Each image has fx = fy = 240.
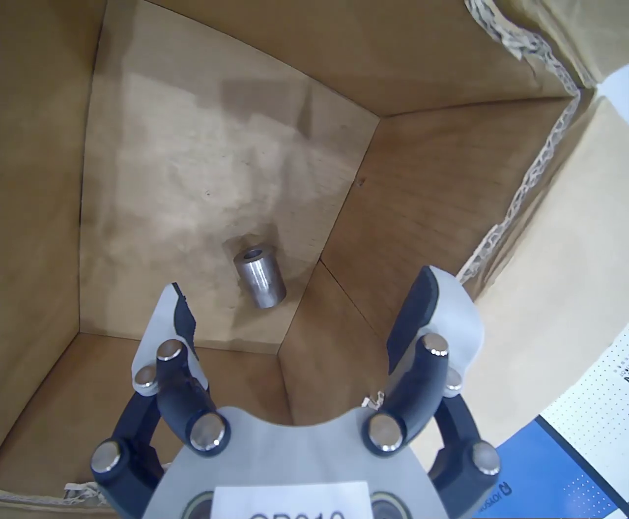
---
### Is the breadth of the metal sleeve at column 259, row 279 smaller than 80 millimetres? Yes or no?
yes

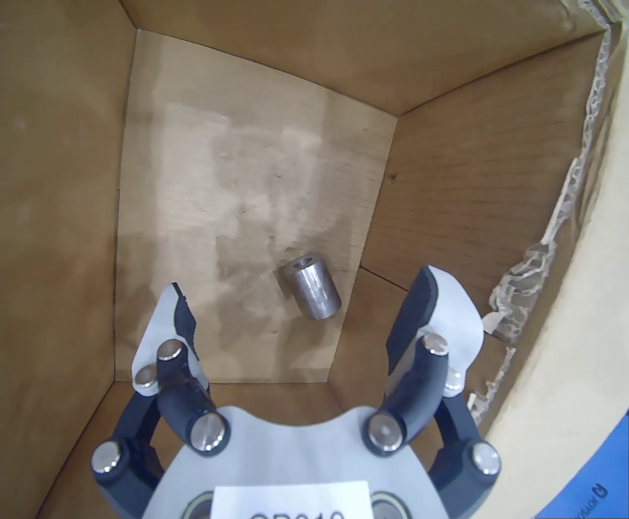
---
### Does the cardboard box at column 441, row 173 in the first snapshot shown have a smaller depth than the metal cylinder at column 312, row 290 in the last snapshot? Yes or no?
yes

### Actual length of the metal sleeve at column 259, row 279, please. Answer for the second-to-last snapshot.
59 millimetres

